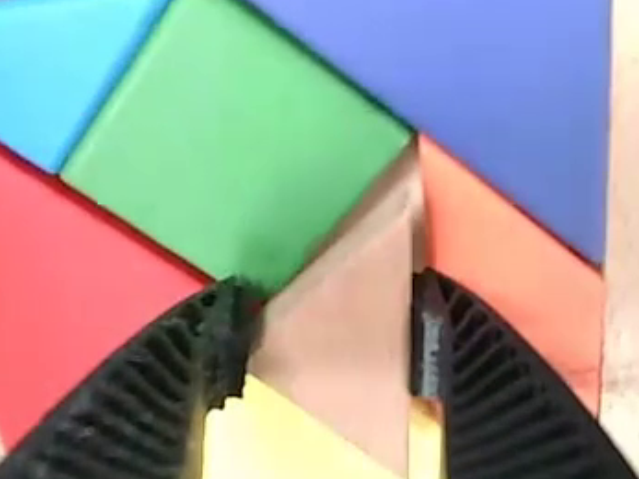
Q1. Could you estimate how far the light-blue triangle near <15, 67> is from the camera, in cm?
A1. 12.3 centimeters

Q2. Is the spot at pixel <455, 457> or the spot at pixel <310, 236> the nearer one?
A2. The spot at pixel <455, 457>

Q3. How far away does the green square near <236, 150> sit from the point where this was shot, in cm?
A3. 12.7 centimeters

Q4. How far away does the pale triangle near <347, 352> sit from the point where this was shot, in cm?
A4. 13.1 centimeters

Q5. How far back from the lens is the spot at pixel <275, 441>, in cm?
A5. 15.6 centimeters

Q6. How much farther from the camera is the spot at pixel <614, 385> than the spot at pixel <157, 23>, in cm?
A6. 2.9 centimeters

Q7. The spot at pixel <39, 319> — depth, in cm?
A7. 14.5 centimeters

